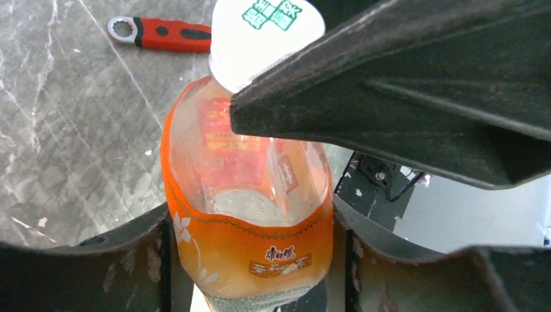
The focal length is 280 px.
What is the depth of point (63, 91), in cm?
28.3
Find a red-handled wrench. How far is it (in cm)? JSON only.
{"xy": [157, 34], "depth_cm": 32.1}
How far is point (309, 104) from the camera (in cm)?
6.6
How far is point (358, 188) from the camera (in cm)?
41.6
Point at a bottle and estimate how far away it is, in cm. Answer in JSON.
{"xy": [249, 186], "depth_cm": 8.3}
